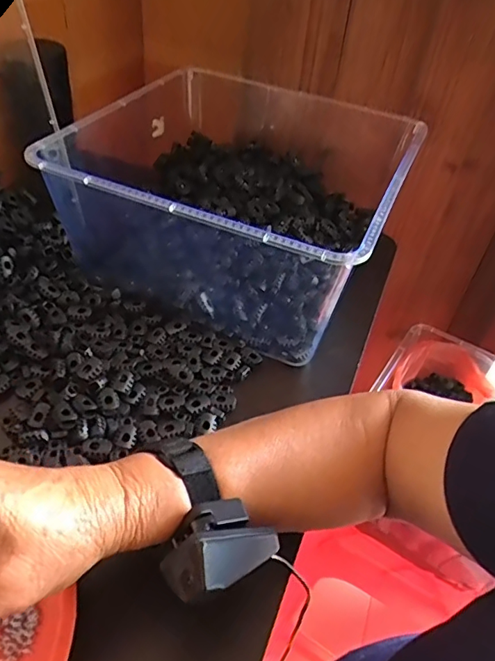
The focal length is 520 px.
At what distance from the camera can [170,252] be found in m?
0.52

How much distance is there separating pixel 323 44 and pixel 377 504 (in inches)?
19.31

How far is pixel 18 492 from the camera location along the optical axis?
0.785 ft

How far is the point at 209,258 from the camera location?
518mm

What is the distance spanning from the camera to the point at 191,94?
0.62m

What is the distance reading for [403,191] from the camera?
735 millimetres

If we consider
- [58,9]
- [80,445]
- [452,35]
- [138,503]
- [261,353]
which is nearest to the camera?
[138,503]

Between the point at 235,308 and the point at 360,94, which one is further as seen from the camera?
the point at 360,94

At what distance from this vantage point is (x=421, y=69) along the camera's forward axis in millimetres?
581

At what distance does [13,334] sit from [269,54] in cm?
42.2

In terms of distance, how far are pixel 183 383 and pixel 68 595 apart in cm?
18.8

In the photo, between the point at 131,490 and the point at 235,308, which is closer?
the point at 131,490

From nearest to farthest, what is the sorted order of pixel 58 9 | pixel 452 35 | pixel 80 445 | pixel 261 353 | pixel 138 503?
pixel 138 503, pixel 80 445, pixel 261 353, pixel 452 35, pixel 58 9

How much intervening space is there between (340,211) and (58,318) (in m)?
0.34

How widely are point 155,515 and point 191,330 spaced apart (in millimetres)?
238

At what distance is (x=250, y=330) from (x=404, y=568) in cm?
38.0

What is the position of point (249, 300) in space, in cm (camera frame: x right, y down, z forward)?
(0.2, -2.9, 51.0)

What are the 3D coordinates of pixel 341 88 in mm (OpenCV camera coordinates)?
(110, -282, 603)

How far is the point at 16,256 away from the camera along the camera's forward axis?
500 millimetres

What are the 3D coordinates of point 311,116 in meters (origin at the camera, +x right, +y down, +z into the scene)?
(0.075, -0.252, 0.609)

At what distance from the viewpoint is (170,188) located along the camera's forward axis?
1.902 feet

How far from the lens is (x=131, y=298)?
517 millimetres

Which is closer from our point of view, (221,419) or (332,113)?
(221,419)
